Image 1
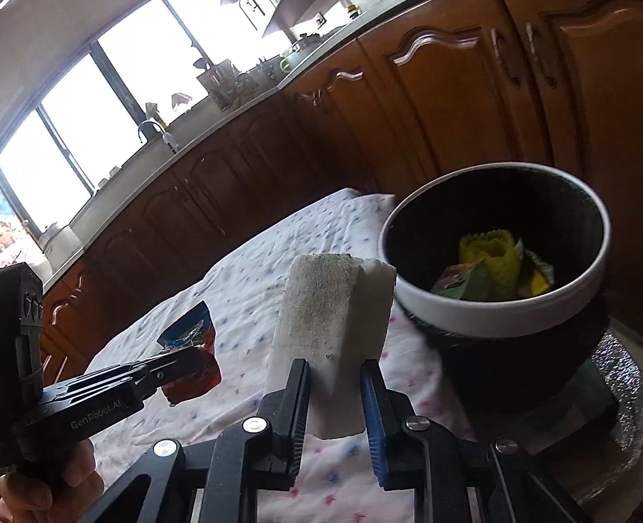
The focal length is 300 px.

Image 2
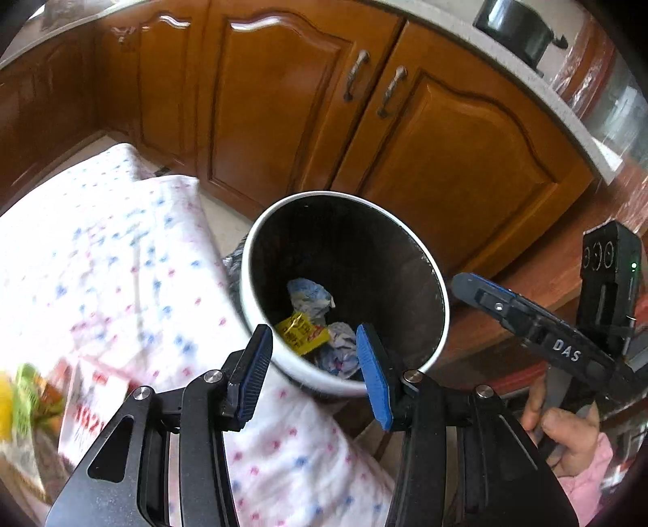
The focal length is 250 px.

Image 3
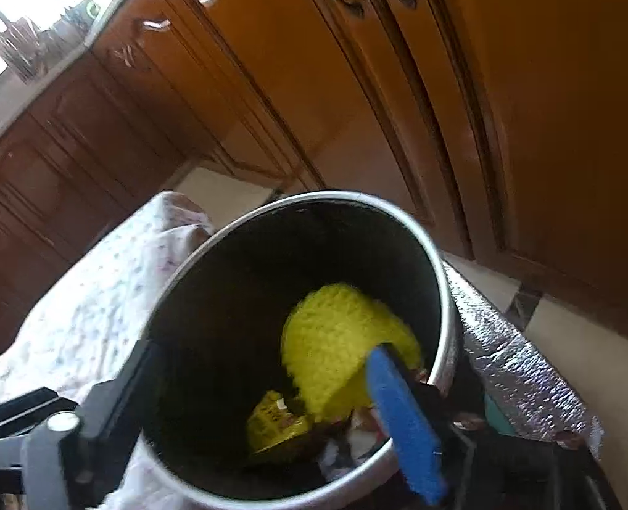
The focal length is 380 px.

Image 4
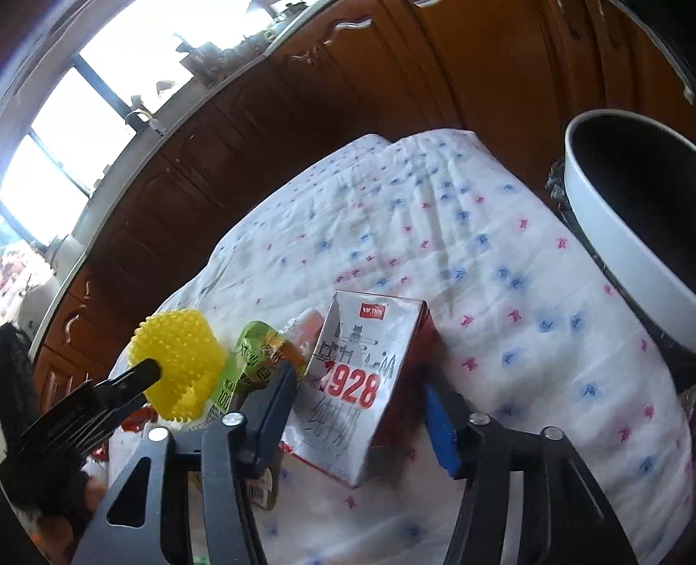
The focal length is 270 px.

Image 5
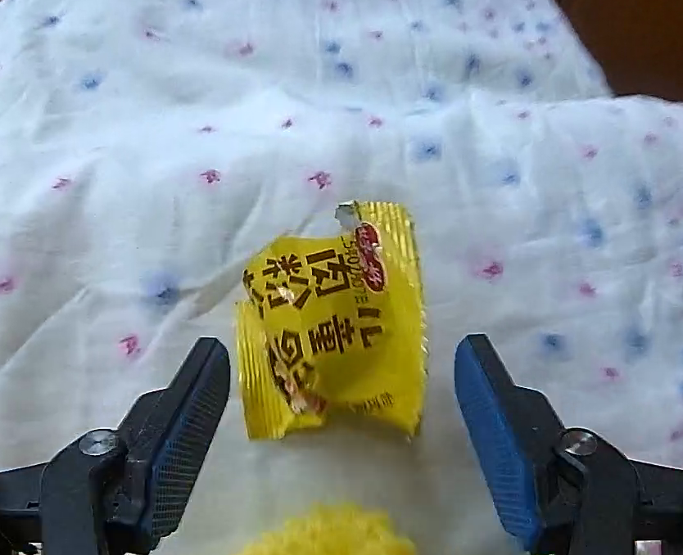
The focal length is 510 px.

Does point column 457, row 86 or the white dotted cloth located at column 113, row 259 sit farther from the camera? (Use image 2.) Point column 457, row 86
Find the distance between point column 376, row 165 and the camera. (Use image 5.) 0.18 meters
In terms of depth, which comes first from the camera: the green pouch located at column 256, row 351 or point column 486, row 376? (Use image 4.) Point column 486, row 376
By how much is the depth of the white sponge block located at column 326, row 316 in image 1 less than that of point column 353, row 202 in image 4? 0.10 meters
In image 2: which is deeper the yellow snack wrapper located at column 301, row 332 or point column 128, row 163 Point column 128, row 163
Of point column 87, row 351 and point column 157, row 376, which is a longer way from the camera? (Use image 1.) Point column 87, row 351
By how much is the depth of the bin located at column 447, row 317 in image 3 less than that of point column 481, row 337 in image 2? 0.35 meters
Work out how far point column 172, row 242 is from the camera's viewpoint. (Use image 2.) 0.20 meters
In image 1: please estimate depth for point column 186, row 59 1.69 meters
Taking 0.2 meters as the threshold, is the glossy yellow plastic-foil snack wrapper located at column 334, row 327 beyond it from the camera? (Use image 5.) No
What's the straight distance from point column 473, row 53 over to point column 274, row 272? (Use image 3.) 0.30 meters
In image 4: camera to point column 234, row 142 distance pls 1.09 meters
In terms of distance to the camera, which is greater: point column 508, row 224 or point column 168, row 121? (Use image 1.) Point column 168, row 121
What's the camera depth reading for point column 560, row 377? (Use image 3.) 0.33 meters
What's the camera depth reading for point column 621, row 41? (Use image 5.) 0.57 meters
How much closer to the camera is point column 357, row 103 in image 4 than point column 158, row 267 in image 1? 0.70 meters
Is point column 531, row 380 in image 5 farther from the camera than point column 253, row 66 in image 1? No
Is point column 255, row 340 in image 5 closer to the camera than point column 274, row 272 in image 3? Yes
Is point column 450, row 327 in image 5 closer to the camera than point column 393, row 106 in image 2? Yes
